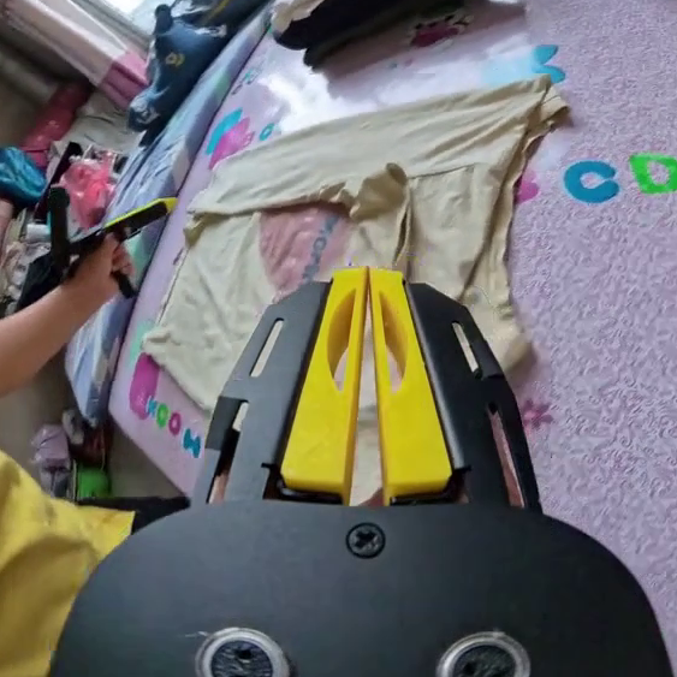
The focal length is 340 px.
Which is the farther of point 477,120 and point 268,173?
point 268,173

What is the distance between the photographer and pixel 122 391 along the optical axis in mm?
644

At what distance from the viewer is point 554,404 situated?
192 millimetres

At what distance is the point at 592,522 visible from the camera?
0.163 metres

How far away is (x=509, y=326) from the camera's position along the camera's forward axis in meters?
0.214

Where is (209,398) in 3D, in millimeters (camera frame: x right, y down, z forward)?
(-165, 80, 422)

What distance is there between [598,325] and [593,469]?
0.093 meters

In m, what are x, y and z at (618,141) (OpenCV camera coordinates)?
(0.224, -0.147, 0.179)

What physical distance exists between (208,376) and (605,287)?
43.8 centimetres

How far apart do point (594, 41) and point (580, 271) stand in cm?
26.8

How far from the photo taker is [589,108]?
0.195 metres

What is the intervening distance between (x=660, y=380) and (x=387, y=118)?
1.215 feet

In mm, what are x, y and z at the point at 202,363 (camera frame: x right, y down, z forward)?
(-187, 39, 452)

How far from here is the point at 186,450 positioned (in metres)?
0.438

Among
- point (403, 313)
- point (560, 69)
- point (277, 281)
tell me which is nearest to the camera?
point (403, 313)

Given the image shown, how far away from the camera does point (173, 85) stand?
2.806 ft

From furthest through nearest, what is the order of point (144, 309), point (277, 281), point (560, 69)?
point (144, 309), point (277, 281), point (560, 69)

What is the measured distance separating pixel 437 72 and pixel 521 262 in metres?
0.276

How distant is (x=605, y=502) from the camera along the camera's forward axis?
0.525 ft

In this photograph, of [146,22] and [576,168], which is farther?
[146,22]

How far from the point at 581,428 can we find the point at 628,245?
0.128 meters

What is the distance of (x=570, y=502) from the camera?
0.573 ft

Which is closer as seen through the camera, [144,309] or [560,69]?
[560,69]
